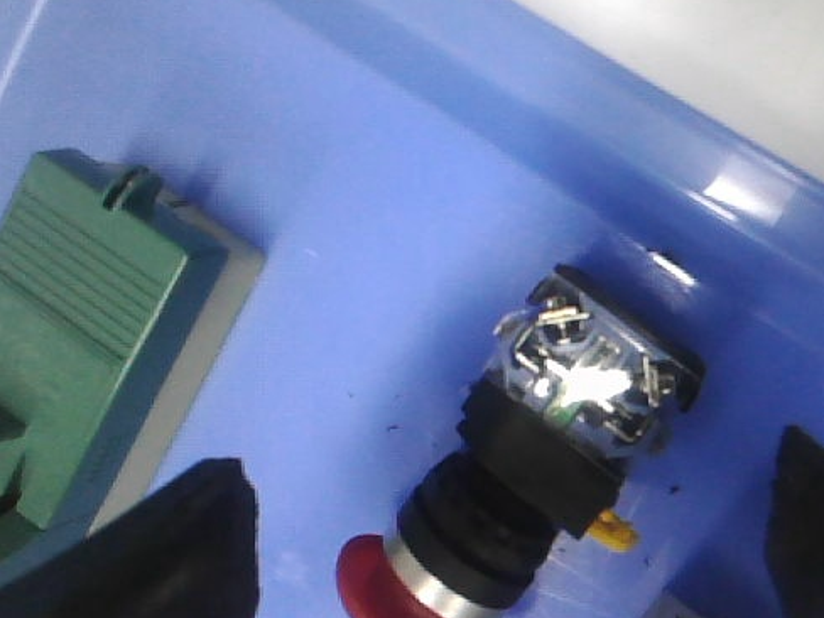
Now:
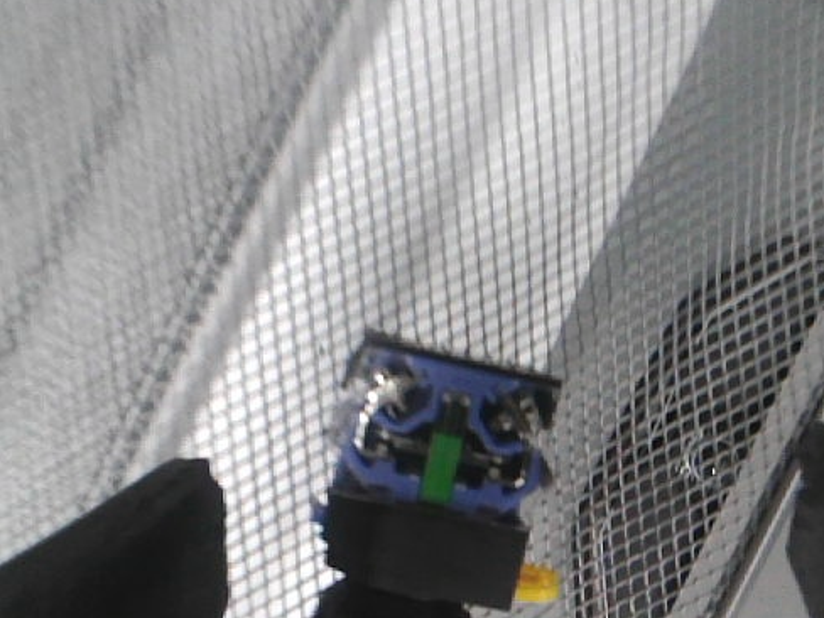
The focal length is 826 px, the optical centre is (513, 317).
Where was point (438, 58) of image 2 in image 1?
out of view
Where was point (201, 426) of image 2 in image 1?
out of view
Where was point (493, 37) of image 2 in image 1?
out of view
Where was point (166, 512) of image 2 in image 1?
on the gripper
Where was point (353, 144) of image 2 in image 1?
out of view
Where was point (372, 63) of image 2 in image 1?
out of view
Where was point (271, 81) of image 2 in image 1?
out of view
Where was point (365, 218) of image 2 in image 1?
out of view
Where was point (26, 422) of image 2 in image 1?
out of view
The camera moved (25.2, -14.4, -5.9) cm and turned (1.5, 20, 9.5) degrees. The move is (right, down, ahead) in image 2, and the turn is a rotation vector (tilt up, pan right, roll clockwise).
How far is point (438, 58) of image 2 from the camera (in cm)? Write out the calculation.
Same point in image 1: out of view, so can't triangulate
Estimated depth: about 24.6 cm
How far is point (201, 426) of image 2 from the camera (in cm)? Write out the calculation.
Same point in image 1: out of view, so can't triangulate
Estimated depth: about 25.2 cm
